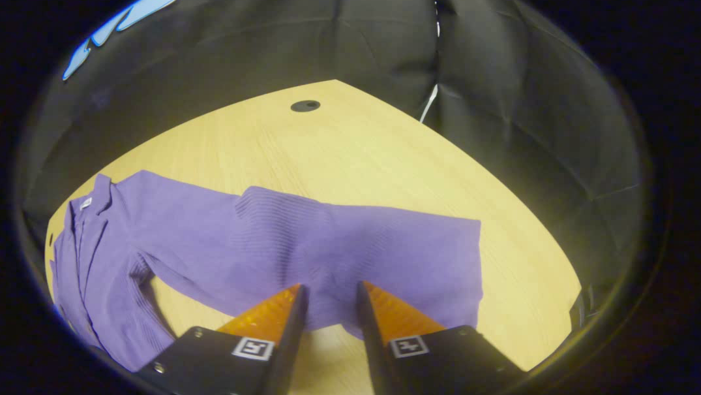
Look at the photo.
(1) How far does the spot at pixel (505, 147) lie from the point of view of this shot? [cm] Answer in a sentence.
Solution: The z-distance from the camera to the spot at pixel (505, 147) is 38.9 cm.
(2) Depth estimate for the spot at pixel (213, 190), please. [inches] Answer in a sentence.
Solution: The distance between the lens and the spot at pixel (213, 190) is 7.7 in.
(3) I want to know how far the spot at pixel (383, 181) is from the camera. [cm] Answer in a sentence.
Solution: In this image, the depth of the spot at pixel (383, 181) is roughly 21.7 cm.
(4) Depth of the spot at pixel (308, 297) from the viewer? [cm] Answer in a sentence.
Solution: In this image, the depth of the spot at pixel (308, 297) is roughly 12.7 cm.
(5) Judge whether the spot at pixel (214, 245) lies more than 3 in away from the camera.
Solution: yes
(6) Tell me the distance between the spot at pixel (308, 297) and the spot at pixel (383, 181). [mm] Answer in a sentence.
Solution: The distance separating the spot at pixel (308, 297) and the spot at pixel (383, 181) is roughly 146 mm.
